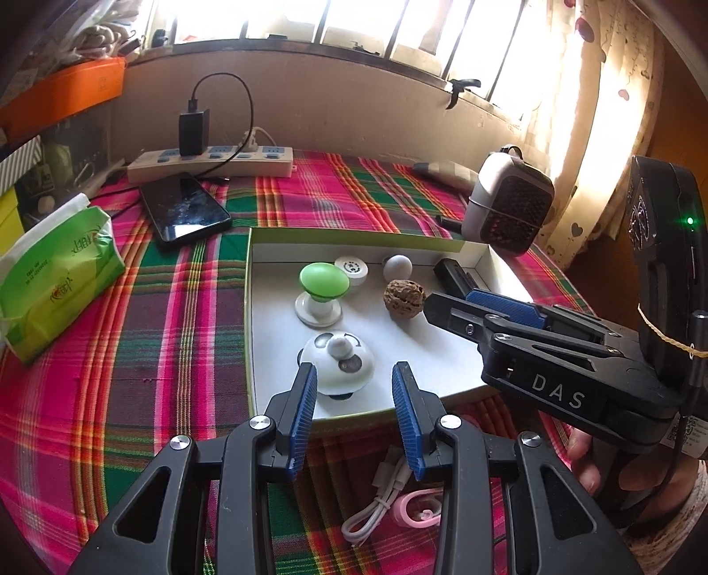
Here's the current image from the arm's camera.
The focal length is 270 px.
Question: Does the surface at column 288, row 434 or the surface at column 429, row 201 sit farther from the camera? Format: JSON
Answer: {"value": "surface at column 429, row 201"}

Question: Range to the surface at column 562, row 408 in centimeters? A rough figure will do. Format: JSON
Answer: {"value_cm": 6}

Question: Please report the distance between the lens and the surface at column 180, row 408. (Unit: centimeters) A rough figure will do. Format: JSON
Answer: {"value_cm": 12}

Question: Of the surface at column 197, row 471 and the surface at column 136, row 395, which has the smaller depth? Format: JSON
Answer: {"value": "surface at column 197, row 471"}

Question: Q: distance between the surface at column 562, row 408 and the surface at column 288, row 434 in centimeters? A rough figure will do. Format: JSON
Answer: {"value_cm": 9}

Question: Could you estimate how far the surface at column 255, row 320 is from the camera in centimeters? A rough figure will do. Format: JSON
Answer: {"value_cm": 17}

